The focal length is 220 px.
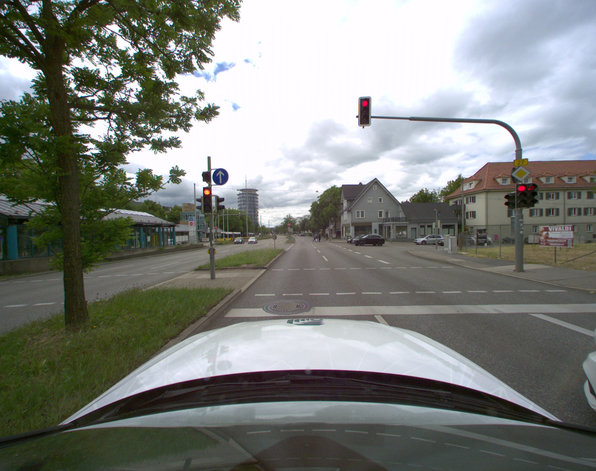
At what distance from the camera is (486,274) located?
8.16 meters

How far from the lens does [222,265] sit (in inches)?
400

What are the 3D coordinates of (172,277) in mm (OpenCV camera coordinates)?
(-4929, 1630, 8479)

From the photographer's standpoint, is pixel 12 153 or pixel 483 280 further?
pixel 483 280

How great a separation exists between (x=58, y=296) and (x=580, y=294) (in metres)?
13.8

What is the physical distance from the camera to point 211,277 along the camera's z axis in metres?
8.20

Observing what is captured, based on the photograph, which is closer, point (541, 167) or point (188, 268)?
point (188, 268)

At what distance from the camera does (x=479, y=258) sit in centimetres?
1176

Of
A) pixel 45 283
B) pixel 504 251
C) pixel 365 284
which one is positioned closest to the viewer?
pixel 365 284

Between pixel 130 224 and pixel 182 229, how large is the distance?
193 ft

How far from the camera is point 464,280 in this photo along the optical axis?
7.27 m

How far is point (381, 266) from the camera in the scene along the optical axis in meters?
10.5

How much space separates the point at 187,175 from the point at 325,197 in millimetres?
58500

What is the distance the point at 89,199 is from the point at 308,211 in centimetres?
6125

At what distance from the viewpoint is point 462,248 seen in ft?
55.5

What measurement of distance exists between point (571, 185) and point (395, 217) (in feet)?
102

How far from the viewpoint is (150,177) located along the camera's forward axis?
12.0 feet

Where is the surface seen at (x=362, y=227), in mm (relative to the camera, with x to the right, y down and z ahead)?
(13749, -1465, 50385)

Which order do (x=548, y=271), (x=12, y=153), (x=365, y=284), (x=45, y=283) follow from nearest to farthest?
1. (x=12, y=153)
2. (x=365, y=284)
3. (x=548, y=271)
4. (x=45, y=283)

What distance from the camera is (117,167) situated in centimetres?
332

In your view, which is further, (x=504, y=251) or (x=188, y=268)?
(x=504, y=251)

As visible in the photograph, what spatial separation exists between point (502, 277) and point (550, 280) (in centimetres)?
111

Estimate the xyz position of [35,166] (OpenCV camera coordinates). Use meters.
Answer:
(-3.57, -0.90, 2.98)
